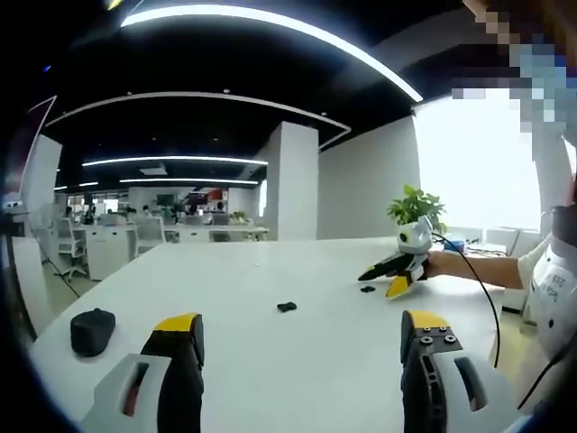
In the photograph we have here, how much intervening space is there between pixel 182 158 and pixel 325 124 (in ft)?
12.308

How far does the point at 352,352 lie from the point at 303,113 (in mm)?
3207

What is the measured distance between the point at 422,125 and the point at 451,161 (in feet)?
2.314

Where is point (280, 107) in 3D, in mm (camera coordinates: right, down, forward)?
(-251, -1849, 2534)

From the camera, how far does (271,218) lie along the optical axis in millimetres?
3323

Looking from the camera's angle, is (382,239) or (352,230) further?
(352,230)

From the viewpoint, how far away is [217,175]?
5036 mm

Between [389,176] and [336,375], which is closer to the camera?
[336,375]

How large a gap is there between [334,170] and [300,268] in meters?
3.656

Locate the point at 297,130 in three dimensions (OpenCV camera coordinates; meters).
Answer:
(0.015, -1.725, 3.090)

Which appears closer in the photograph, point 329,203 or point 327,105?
point 327,105

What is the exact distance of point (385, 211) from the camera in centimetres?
273.9

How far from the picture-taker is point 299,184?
10.454 ft

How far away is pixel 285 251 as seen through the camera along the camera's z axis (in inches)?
34.66

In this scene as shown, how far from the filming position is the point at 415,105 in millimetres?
2025

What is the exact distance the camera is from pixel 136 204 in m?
4.584

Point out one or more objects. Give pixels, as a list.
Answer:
- dark mouse [92, 331]

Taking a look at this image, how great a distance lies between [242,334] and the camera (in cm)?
21.8
